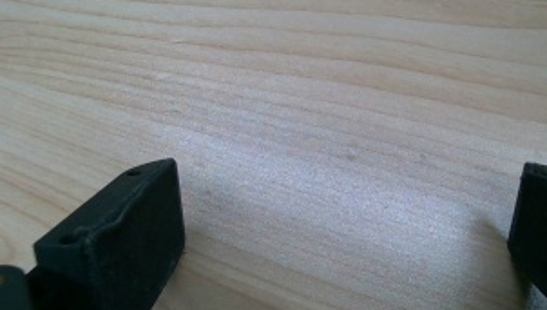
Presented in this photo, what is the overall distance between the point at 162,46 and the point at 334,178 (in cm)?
7.3

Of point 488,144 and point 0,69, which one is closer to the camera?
point 488,144

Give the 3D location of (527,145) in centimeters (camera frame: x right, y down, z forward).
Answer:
(7.3, -0.3, 10.5)

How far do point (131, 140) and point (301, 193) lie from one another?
52 mm

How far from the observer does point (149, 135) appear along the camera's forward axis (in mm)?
119

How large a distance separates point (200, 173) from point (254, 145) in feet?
0.055

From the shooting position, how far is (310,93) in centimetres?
12.1

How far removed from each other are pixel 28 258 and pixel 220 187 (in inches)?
1.97

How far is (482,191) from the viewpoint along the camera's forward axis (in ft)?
0.330

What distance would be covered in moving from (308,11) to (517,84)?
2.84 inches

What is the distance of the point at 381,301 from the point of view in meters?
0.090

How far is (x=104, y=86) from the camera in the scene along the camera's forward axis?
129 mm

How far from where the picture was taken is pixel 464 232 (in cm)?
9.6

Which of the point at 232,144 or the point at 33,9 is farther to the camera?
the point at 33,9

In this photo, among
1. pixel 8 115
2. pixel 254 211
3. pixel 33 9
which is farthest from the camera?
pixel 33 9

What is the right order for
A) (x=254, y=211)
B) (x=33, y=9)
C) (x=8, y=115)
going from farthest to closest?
(x=33, y=9), (x=8, y=115), (x=254, y=211)

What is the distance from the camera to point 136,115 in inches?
4.81

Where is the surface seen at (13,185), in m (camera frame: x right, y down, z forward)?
(-0.071, 0.009, 0.114)

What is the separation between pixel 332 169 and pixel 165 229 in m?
0.047

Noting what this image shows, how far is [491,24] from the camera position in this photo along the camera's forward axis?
0.420ft

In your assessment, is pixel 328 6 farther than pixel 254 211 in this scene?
Yes

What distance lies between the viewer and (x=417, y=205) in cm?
10.0

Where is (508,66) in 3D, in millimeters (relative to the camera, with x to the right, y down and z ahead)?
(75, -28, 119)
